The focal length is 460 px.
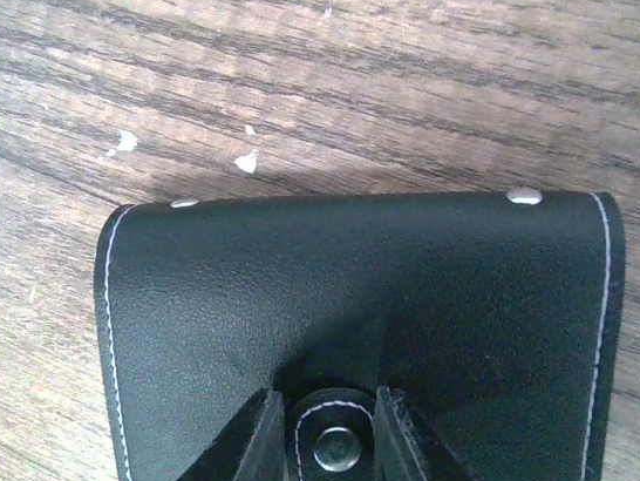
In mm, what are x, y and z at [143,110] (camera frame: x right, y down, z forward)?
(-45, -33, 116)

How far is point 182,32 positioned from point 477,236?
8.4cm

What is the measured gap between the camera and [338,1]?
103 mm

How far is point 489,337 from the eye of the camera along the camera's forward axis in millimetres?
84

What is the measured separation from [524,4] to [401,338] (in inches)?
2.89

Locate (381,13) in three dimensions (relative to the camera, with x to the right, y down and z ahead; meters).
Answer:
(0.014, -0.050, 0.101)

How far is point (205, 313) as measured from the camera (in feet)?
0.31

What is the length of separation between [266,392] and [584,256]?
0.207ft

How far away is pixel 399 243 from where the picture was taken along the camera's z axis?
8.7 centimetres

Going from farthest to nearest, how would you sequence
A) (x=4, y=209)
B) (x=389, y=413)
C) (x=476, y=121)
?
(x=4, y=209) > (x=476, y=121) > (x=389, y=413)

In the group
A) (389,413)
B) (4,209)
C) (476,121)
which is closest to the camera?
(389,413)

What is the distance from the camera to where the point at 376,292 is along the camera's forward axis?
0.09 metres

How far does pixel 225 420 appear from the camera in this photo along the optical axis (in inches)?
3.86

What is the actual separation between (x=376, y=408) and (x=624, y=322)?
0.06 metres

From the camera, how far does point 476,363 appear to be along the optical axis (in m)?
0.09

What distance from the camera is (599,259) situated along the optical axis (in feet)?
0.26

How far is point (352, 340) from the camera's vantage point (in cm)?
8.9

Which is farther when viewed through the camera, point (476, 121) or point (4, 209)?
point (4, 209)

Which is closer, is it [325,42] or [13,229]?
[325,42]

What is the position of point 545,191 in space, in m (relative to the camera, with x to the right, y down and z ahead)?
(0.044, -0.010, 0.089)

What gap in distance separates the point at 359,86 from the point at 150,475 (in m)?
0.10

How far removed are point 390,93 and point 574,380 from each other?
0.227ft
